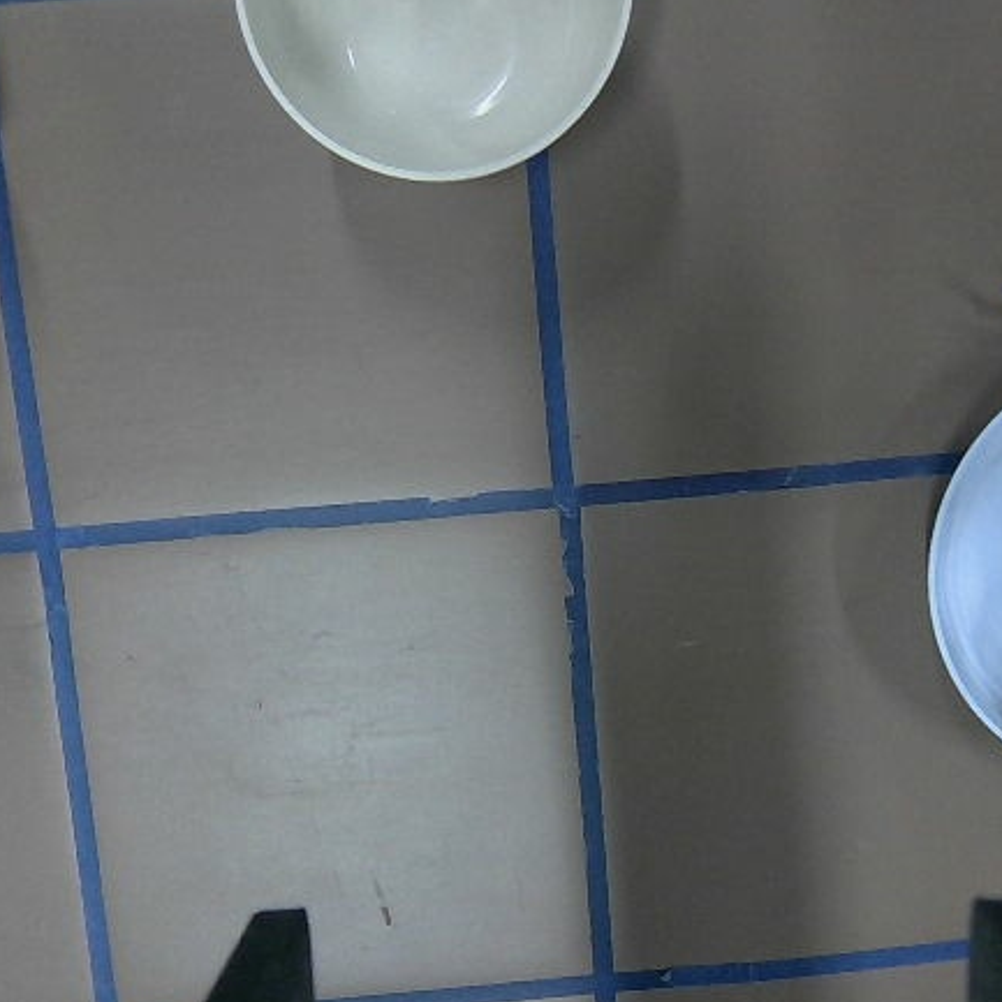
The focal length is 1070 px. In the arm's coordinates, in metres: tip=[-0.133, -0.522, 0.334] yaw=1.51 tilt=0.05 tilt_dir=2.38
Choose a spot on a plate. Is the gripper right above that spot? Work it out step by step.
Plate: pixel (993, 581)
Going straight down, the gripper lands at: (558, 610)
Error right in the picture ≈ 0.204 m
Error up in the picture ≈ 0.009 m
Picture right, in the arm's axes = (cos(yaw), sin(yaw)) = (cos(1.51), sin(1.51)) = (0.061, 0.998)
Picture up, in the arm's axes = (-sin(yaw), cos(yaw)) = (-0.998, 0.061)
Move = error right × picture right + error up × picture up = 0.204 × (0.061, 0.998) + 0.009 × (-0.998, 0.061) = (0.003, 0.204) m
Target = tip + move = (-0.133, -0.522) + (0.003, 0.204) = (-0.130, -0.318) m
Distance to move = √(0.003² + 0.204²) = 0.204 m
Lined up (within 0.02 m)? 0.204 ≥ 0.02, so no
